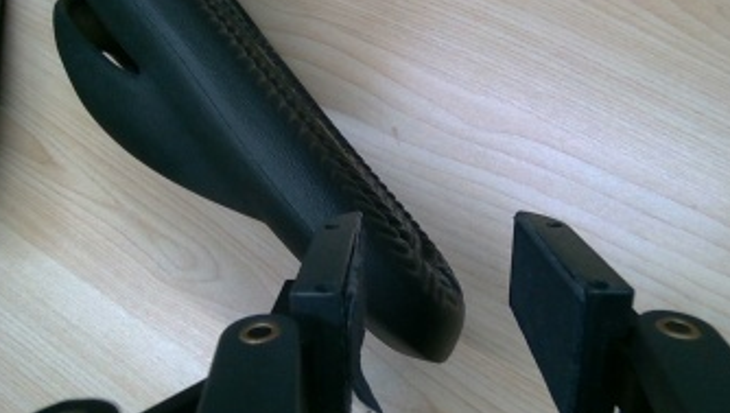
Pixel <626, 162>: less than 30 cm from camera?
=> Yes.
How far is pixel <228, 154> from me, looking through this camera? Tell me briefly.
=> The range from the camera to pixel <228, 154> is 15.0 cm.
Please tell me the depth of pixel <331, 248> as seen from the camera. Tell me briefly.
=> The z-distance from the camera to pixel <331, 248> is 8.9 cm.
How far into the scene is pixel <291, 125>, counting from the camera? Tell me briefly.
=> The scene depth at pixel <291, 125> is 14.6 cm.
